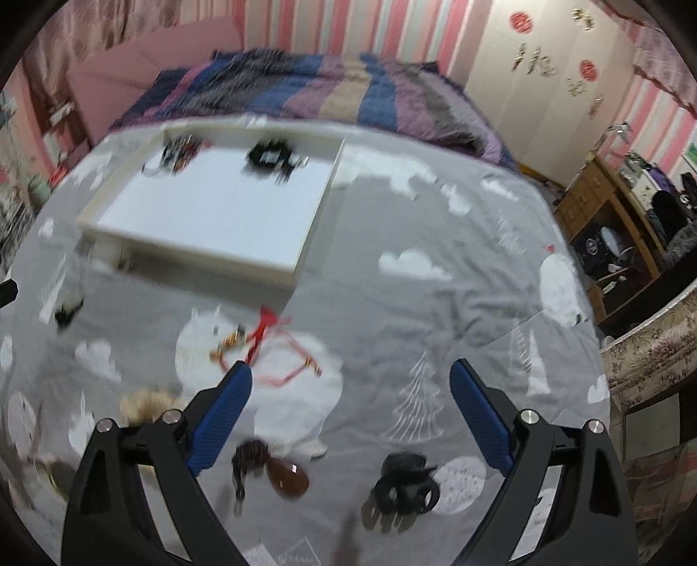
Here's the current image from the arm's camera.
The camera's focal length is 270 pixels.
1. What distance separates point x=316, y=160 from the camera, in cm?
about 36 centimetres
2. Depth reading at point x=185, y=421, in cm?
about 7 centimetres
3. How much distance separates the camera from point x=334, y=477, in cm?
about 17 centimetres
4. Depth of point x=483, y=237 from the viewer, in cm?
about 33 centimetres
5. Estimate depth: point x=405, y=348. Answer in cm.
about 23 centimetres
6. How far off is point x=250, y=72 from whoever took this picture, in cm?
about 119 centimetres
